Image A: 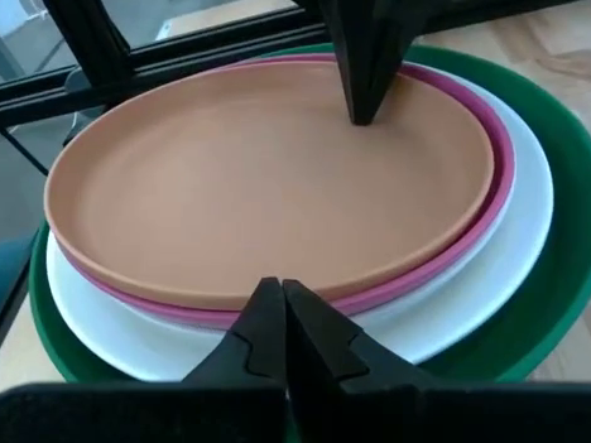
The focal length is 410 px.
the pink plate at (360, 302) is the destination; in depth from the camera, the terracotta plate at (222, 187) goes closer
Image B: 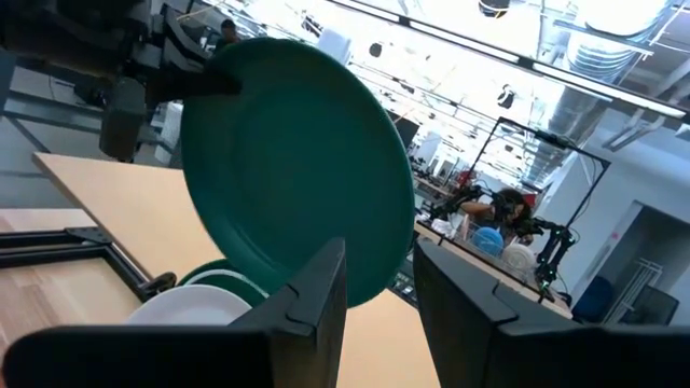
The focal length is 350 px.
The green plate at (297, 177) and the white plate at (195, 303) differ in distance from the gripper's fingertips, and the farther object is the white plate.
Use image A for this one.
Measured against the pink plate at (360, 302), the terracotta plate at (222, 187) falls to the left in the image.
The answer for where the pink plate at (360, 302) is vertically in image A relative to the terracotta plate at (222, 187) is down.
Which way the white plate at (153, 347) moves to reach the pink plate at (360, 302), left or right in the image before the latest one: right.
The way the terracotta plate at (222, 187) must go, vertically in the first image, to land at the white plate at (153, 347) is down.
